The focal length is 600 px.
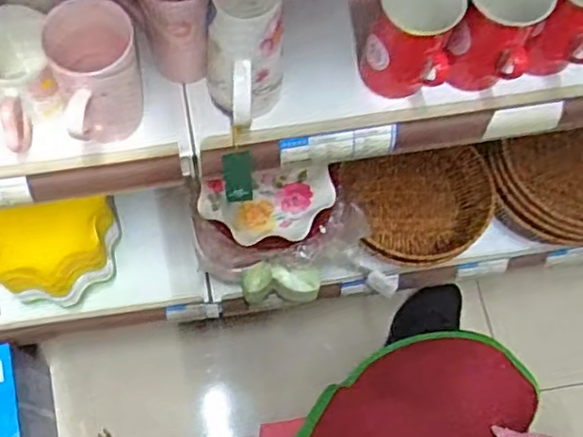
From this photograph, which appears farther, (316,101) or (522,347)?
(522,347)

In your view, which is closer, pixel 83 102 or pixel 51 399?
pixel 83 102

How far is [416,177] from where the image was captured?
3.167ft

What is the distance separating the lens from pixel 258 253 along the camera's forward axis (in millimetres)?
837

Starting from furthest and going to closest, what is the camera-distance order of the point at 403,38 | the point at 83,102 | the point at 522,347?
the point at 522,347, the point at 403,38, the point at 83,102

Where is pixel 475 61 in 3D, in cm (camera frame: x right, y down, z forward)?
(18.1, -15.2, 67.3)

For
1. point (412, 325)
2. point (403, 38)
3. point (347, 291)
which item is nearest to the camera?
point (403, 38)

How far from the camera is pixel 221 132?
0.644 metres

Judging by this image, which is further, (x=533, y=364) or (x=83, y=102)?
(x=533, y=364)

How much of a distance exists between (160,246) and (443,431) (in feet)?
1.789

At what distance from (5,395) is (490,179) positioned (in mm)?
748

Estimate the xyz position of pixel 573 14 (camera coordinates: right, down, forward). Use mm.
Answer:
(258, -183, 640)

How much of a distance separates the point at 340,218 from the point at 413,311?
0.333 m

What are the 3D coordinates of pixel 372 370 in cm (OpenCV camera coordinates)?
(7.0, 13.6, 53.2)

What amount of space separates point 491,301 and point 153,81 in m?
1.212

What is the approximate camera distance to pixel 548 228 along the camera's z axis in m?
0.904

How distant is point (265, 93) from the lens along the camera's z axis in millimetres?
648

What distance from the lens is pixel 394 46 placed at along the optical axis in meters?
0.628

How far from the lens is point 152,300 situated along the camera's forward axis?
883mm

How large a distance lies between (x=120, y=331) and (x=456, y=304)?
59.0 centimetres

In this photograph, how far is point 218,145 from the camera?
0.642 meters

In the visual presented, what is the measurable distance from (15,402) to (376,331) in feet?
2.037

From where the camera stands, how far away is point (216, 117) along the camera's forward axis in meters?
0.653
